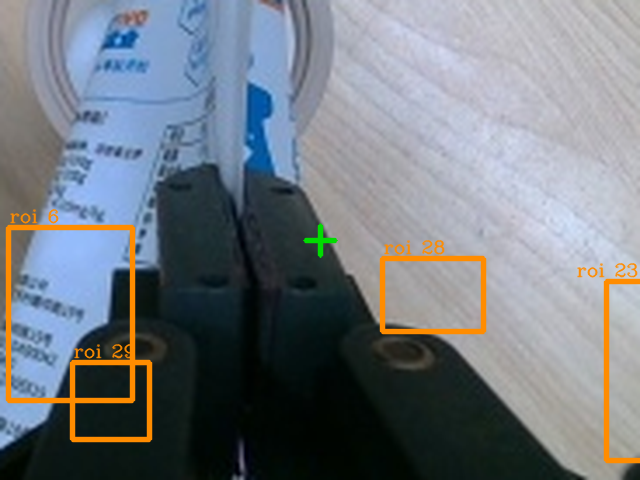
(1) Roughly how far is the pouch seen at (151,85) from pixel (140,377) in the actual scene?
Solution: 9.0 cm
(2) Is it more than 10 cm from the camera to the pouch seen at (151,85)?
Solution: Yes
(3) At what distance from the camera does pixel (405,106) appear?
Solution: 29.9 cm
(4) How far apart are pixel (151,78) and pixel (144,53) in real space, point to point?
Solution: 0.7 cm
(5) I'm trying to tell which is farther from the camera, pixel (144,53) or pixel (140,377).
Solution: Pixel (144,53)
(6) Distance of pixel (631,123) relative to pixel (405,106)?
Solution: 8.9 cm
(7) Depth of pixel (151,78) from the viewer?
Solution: 14.5 cm
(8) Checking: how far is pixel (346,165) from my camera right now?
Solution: 29.5 cm
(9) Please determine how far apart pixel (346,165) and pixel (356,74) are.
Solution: 3.5 cm
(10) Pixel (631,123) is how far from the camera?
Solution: 32.0 cm
